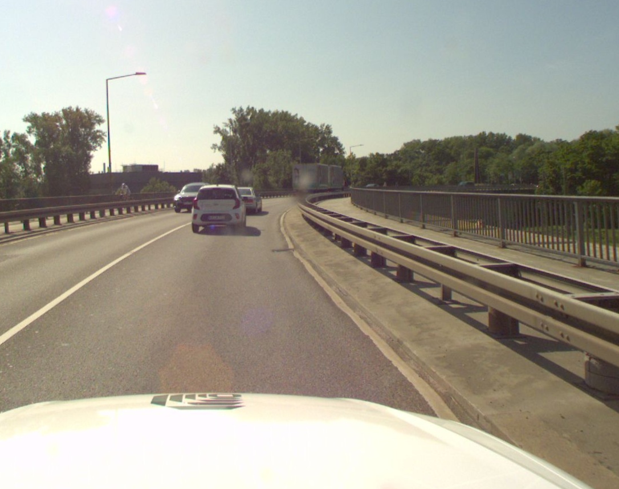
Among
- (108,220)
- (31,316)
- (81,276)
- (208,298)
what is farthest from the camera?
(108,220)

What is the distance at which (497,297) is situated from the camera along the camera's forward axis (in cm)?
477

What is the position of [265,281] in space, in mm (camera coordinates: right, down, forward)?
(-712, 543, 8385)

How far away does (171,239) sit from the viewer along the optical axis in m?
14.0

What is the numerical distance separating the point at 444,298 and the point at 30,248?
9421mm

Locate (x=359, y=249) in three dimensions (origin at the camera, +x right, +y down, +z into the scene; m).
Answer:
(0.81, 0.06, 10.63)

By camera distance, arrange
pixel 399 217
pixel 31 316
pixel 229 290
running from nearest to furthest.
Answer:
pixel 31 316
pixel 229 290
pixel 399 217

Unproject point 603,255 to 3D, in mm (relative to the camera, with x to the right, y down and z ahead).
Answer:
(3869, 91, 8685)

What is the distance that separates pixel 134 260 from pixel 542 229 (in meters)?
6.92

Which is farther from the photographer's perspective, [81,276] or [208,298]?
[81,276]

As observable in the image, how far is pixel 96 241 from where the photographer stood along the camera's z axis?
13.3 m

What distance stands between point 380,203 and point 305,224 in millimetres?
4525

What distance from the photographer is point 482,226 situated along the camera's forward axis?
485 inches

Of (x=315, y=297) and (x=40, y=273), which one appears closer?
(x=315, y=297)

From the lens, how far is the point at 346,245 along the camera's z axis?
11865mm

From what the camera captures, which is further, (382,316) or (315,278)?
(315,278)

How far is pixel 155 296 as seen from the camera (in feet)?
23.2

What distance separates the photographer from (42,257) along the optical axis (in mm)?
10349

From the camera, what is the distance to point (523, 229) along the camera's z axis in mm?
10723

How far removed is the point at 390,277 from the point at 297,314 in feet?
6.81

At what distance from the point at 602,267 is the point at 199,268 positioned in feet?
19.1

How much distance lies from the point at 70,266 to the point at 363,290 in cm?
524

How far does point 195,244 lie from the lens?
43.4 feet
